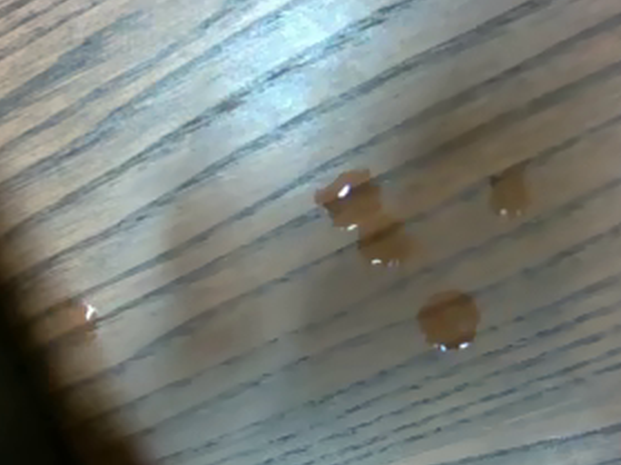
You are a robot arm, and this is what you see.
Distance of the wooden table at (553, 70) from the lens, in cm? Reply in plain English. The depth of the wooden table at (553, 70) is 15.1 centimeters.
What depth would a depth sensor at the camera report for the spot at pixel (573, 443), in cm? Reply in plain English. Relative to the camera, the spot at pixel (573, 443) sits at a depth of 16.6 centimeters.
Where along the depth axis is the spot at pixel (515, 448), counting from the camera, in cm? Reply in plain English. Along the camera's viewing axis, the spot at pixel (515, 448) is 16.7 centimeters out.
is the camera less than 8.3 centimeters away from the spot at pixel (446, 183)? no
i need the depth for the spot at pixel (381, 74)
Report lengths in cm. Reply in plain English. The scene depth at the spot at pixel (381, 74) is 15.4 centimeters.
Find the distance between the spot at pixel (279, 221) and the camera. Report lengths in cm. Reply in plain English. The estimated depth of the spot at pixel (279, 221) from the camera is 16.2 centimeters.
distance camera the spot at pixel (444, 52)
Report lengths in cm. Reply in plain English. From the viewpoint of this photo, the spot at pixel (444, 52) is 15.2 centimeters away.
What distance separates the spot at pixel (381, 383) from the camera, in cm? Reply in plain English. Seen from the camera, the spot at pixel (381, 383) lies at a depth of 16.7 centimeters.
